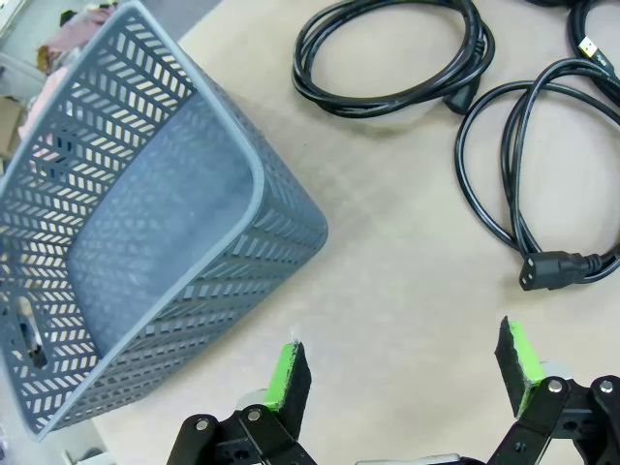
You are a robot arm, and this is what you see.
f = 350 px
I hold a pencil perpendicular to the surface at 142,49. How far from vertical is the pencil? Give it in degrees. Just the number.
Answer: 85
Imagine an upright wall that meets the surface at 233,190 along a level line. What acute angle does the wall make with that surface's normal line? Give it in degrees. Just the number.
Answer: 1
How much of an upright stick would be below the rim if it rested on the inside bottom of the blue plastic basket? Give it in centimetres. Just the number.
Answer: 12.4
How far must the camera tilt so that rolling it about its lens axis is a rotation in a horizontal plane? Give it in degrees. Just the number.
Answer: 20
